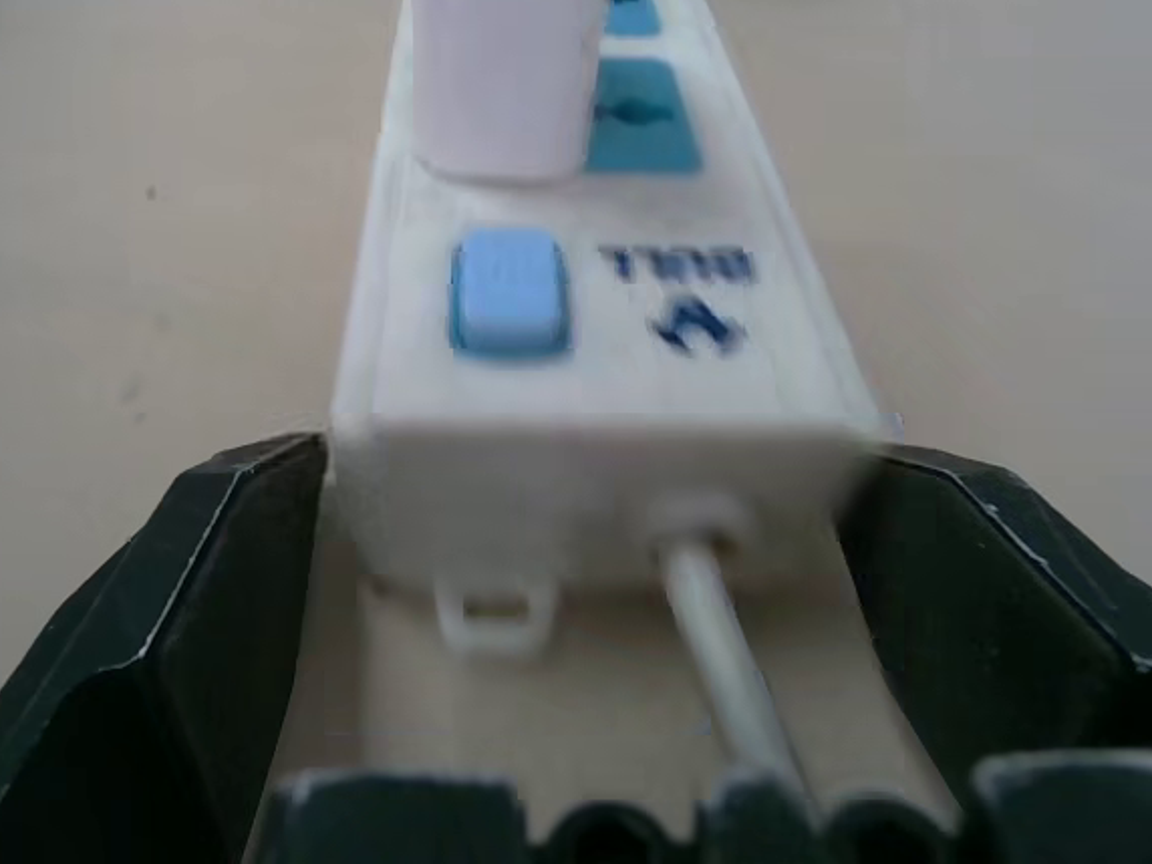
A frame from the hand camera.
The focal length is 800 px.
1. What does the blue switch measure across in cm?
1.4cm
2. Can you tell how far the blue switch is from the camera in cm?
9.1cm
